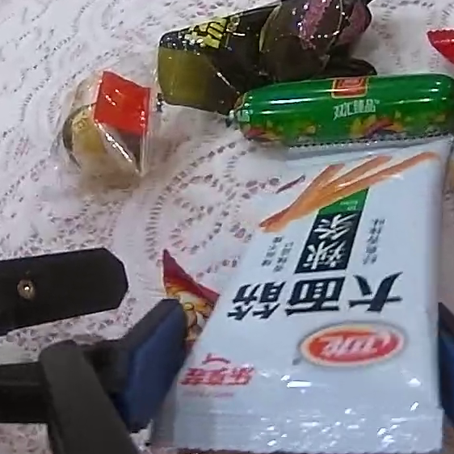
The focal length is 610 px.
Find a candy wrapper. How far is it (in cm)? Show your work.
Pixel: (292, 39)
Edges: (157, 81), (368, 24)
Size in the image = sqrt((368 - 157)^2 + (81 - 24)^2) = 219 px
Real size ≈ 9.1 cm
Depth = focal length * real size / size in the image = 610 * 9.1 / 219 = 25.3 cm
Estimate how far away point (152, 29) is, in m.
0.321
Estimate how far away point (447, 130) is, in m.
0.213
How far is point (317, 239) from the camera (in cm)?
14.5
